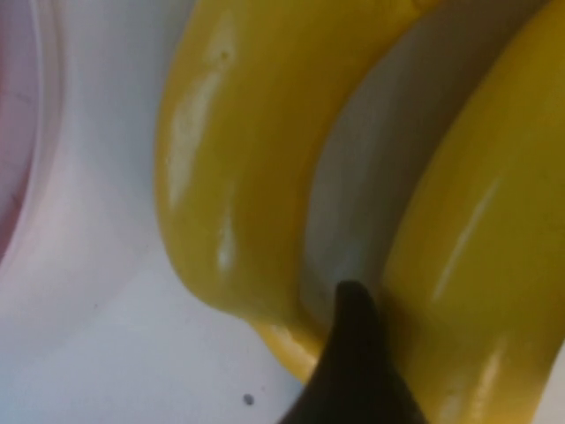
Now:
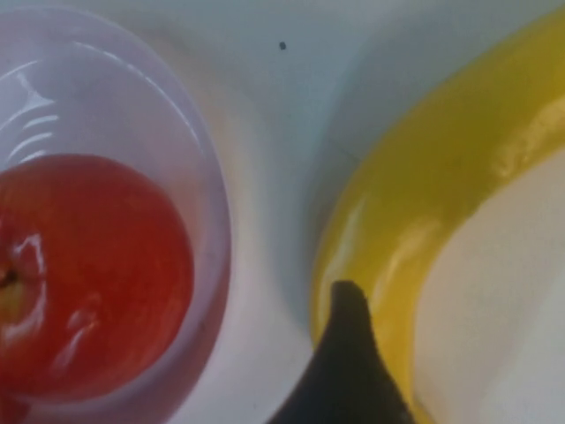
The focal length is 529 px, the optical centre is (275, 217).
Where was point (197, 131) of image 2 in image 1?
out of view
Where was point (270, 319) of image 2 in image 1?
[130, 202]
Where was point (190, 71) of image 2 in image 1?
out of view
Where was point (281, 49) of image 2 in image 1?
out of view
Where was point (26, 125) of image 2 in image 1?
out of view
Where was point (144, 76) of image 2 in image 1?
out of view
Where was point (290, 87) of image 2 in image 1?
out of view
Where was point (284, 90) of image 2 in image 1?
out of view
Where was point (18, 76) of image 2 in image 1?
out of view
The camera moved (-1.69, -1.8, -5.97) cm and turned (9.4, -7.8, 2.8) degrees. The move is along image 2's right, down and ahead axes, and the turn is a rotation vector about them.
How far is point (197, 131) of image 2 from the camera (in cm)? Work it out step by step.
In image 1: out of view, so can't triangulate
Estimated depth ≈ 20.4 cm
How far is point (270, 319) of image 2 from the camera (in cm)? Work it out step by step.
In image 1: (130, 202)
Lens distortion: small
Corrected for the turn = (130, 202) rotated by (-9.4, 7.8, -2.8) degrees = (206, 294)
Disparity in x = 206 - 270 = -64 px
Pixels from centre = 206 - 275 = -69 px
Depth = (focal length * move right - pixels from centre * move ahead) / disparity = (529 * (-1.69) - (-69) * (-5.97)) / (-64) = (-894.01 - 411.93) / (-64) = -1305.94 / (-64) = 20.4 cm
